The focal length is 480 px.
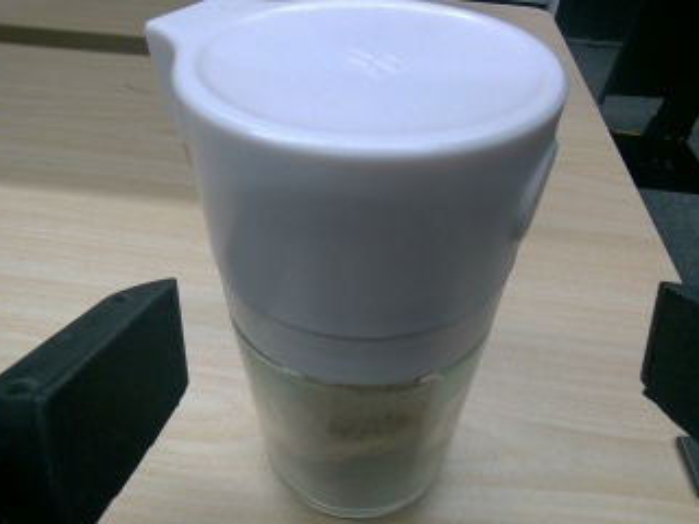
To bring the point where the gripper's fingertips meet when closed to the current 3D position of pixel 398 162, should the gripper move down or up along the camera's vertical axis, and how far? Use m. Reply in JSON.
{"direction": "up", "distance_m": 0.021}

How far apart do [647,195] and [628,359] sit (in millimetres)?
1449

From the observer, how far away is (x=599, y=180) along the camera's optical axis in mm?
292

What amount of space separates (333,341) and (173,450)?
0.111 metres

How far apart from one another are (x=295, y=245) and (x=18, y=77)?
401 millimetres

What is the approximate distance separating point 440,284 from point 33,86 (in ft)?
1.291

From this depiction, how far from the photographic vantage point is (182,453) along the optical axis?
16.3cm

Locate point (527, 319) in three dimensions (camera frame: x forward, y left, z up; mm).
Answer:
(210, -80, -26)

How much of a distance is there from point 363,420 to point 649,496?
12.1 centimetres

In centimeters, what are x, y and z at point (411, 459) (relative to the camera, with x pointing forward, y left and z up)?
(12.1, -1.6, -5.1)

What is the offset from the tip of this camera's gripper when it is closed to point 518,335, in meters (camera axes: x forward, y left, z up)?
(0.092, -0.061, -0.023)

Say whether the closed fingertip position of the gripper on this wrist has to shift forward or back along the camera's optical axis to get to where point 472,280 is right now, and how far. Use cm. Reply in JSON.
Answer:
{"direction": "back", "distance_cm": 3.2}

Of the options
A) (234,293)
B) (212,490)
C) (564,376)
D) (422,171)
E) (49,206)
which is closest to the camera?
(422,171)

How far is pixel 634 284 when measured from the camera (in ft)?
0.744

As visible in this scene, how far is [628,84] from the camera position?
122.6cm

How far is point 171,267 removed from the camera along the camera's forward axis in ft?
0.745

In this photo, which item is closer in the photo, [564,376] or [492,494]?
[492,494]

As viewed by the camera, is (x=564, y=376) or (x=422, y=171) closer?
(x=422, y=171)

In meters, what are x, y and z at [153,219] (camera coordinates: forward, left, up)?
(0.252, 0.102, 0.022)

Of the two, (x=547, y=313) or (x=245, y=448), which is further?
(x=547, y=313)

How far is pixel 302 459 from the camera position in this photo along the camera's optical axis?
0.125m

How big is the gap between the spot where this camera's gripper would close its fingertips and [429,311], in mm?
32

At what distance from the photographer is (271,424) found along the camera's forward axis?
0.122 m

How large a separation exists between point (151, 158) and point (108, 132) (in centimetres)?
4.6

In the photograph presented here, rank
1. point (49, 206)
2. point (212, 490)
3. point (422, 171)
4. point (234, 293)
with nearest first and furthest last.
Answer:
point (422, 171), point (234, 293), point (212, 490), point (49, 206)

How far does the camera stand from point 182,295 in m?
0.215

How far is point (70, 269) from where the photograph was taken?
8.83 inches
